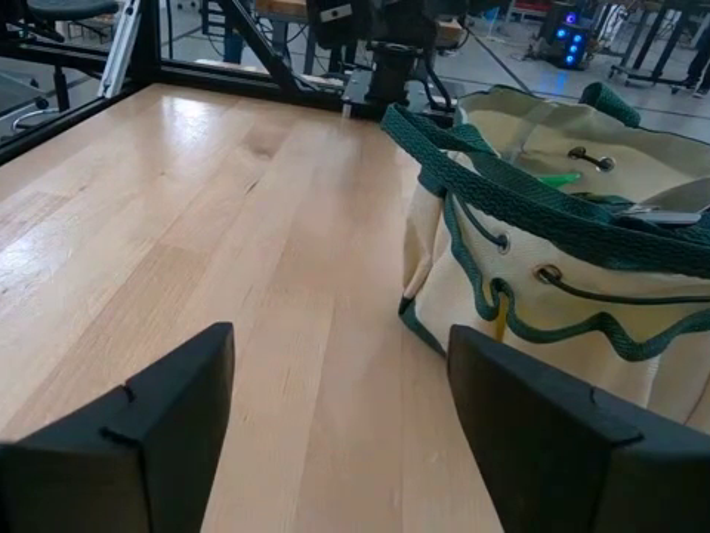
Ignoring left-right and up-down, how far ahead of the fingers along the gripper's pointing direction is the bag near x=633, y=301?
~52 mm.
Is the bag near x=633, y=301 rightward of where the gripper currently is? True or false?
True.
